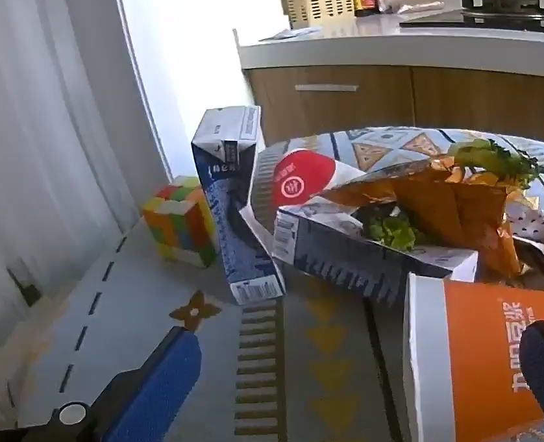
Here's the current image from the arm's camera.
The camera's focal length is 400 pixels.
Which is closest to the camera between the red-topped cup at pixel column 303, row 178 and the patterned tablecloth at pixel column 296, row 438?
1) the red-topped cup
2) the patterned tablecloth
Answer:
2
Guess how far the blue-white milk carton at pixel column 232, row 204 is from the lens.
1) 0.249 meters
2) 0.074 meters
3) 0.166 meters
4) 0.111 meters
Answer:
1
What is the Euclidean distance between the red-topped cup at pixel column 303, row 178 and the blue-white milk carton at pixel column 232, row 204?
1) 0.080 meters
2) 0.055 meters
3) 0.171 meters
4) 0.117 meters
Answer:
4
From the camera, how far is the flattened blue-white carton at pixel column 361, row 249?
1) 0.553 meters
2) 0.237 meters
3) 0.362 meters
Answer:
2
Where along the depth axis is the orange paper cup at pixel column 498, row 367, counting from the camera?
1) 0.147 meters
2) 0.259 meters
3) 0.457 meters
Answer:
1
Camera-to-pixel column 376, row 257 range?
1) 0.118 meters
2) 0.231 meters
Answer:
2
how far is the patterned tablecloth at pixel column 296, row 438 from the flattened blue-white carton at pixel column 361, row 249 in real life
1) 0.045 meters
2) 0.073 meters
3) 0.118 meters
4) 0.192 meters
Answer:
3
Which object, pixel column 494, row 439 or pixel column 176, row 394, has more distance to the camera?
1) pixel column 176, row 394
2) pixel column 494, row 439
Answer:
2
